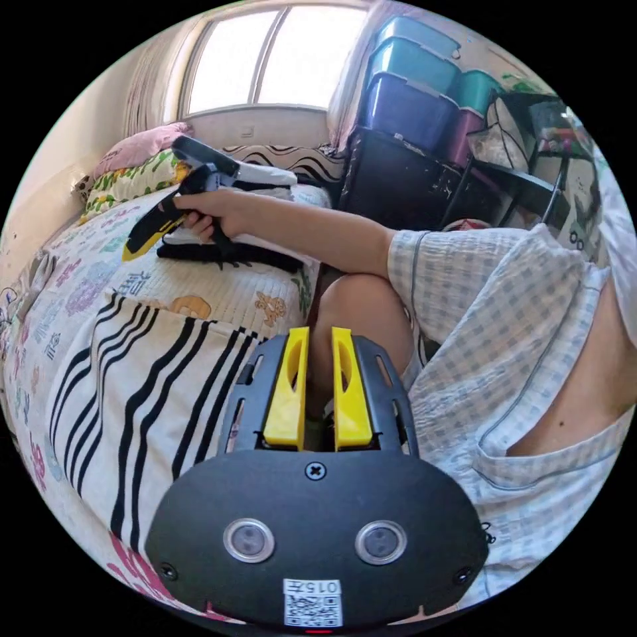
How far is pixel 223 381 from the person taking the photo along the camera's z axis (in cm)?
18.0

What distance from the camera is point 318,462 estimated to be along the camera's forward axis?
4.7 centimetres

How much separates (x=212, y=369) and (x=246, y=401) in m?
0.14

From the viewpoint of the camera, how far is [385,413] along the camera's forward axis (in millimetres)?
67

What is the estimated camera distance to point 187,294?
0.788 ft

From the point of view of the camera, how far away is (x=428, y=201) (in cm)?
68.9

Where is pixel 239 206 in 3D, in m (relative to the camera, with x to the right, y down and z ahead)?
(-0.110, -0.157, 0.206)

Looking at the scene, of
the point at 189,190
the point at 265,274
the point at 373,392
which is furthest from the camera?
the point at 265,274

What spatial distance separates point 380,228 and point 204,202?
25.0cm

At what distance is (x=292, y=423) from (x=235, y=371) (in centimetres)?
15.5

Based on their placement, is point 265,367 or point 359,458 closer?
point 359,458

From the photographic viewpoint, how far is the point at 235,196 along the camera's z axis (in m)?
0.20

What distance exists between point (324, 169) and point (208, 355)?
3.787 ft

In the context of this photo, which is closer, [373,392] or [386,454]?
[386,454]

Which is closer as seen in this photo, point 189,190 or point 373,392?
point 373,392

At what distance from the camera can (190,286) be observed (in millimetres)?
254

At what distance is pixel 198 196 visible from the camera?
18.5 centimetres

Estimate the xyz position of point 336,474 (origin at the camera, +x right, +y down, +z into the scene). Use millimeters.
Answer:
(4, 44, 43)

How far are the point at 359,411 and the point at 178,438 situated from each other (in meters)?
0.18

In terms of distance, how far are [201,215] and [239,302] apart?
14.7 centimetres

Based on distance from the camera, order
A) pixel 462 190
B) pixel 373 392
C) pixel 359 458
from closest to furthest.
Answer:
pixel 359 458 < pixel 373 392 < pixel 462 190

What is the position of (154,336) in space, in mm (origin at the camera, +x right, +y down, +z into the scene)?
(-210, 15, 177)

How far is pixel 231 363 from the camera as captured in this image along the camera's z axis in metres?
0.20
